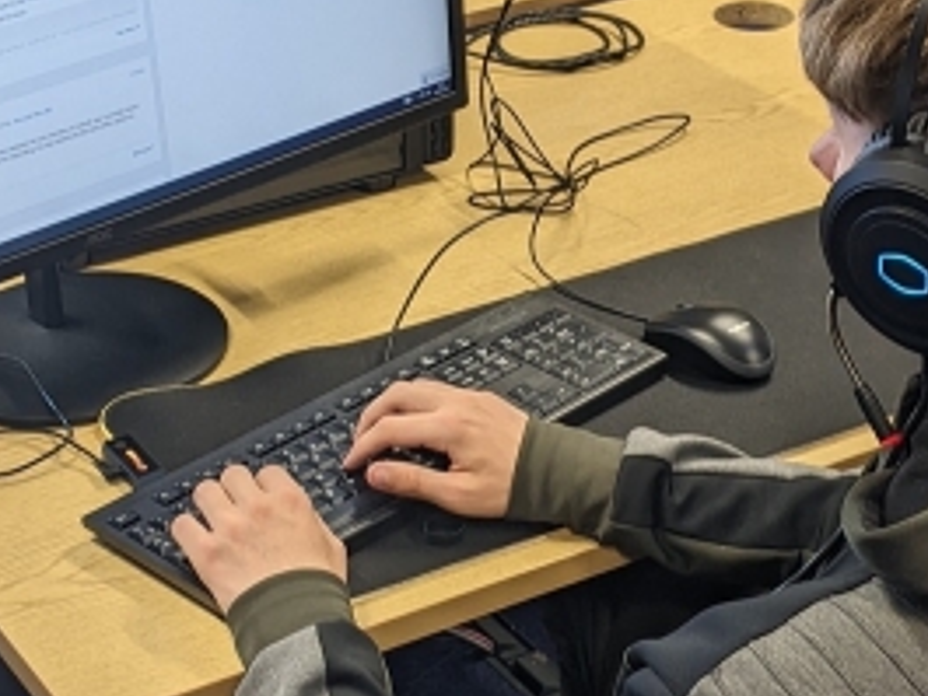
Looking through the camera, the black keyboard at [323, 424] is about 2.13 metres away.
